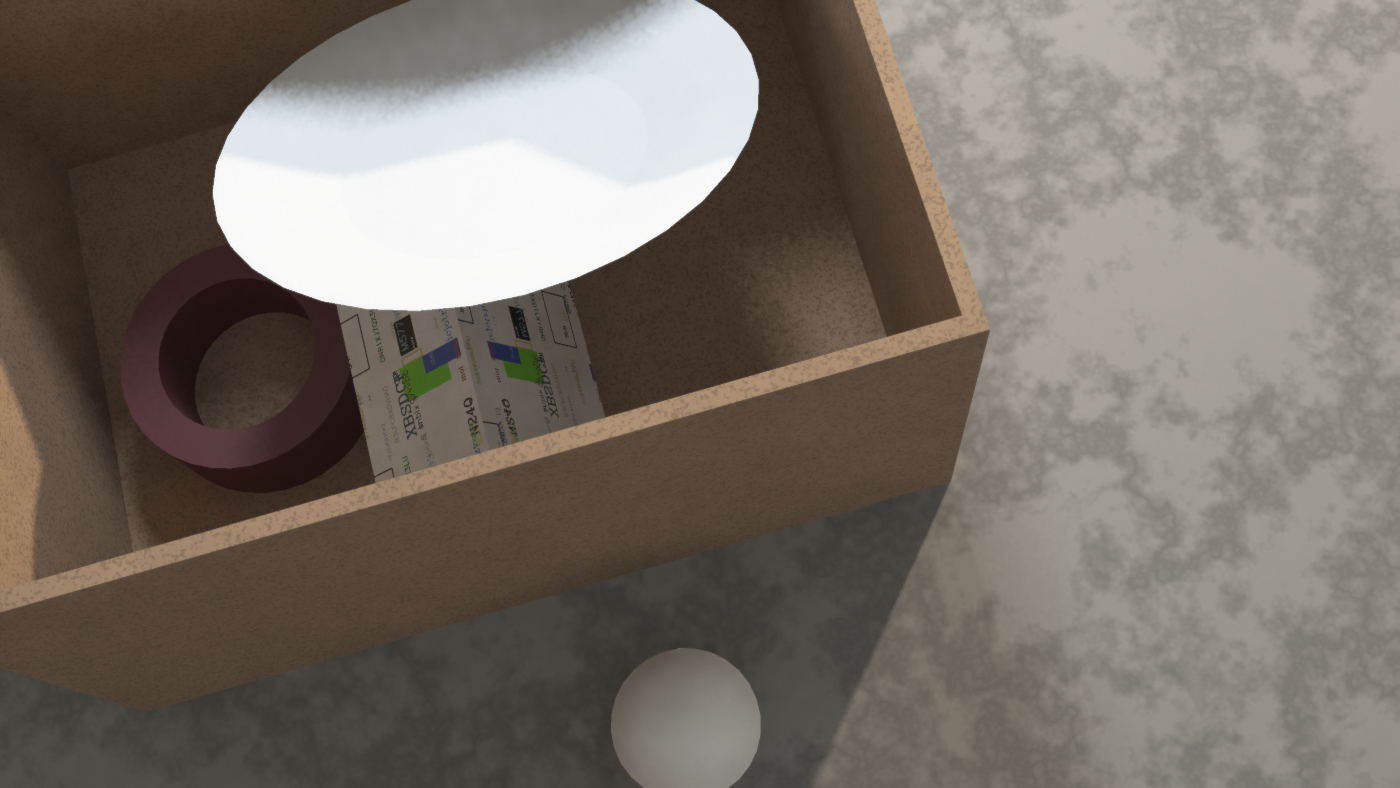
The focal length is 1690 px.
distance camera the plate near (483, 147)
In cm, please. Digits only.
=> 72.6
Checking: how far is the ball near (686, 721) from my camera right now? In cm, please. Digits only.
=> 72.1
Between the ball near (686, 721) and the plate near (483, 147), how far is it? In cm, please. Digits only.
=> 26.0
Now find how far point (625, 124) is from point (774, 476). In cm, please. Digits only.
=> 16.3
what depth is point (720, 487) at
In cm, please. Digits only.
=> 70.5
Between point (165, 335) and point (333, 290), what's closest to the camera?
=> point (333, 290)
